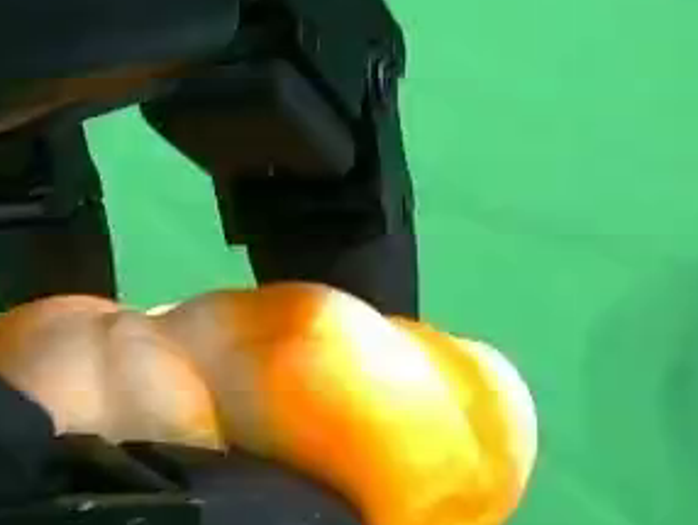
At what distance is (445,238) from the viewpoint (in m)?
0.264

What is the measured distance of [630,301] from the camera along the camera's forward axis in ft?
0.819

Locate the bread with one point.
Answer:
(318,423)

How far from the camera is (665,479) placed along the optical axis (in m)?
0.199

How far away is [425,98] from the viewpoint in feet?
1.103
